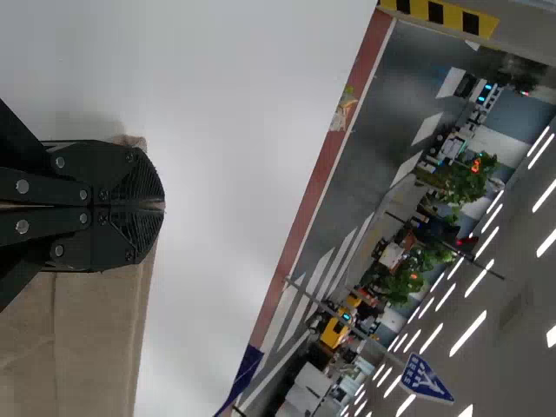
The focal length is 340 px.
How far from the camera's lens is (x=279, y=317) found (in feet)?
15.907

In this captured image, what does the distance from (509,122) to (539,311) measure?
1071.9 cm

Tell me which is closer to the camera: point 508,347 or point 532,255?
point 508,347

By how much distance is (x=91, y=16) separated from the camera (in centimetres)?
21.9

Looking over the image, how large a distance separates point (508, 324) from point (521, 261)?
160.6 cm

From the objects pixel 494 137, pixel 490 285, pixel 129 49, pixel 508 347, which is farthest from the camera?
pixel 494 137

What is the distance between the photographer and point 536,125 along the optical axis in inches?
479.64

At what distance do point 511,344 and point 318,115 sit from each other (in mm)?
5555

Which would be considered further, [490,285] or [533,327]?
[490,285]

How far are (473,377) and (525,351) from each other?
1271mm

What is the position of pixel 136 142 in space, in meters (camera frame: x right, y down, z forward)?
(-0.120, -0.053, 0.291)

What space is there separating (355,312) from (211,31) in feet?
32.408

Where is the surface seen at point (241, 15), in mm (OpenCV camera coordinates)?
(-34, -178, 316)

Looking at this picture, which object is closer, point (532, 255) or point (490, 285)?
point (532, 255)

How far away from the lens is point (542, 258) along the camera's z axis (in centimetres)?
535.2

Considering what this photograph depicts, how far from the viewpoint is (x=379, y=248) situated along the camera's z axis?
374.88 inches

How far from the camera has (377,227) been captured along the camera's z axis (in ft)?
25.475

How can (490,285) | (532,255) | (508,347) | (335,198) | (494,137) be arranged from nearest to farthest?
(335,198) < (508,347) < (532,255) < (490,285) < (494,137)

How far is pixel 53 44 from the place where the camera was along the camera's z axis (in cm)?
21.0

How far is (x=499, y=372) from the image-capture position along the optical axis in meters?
4.463

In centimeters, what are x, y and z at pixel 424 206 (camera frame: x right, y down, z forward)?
(470.0, 3.8, 1088.4)

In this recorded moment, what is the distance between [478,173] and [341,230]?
5.559 metres

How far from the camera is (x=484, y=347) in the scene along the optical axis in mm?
5451
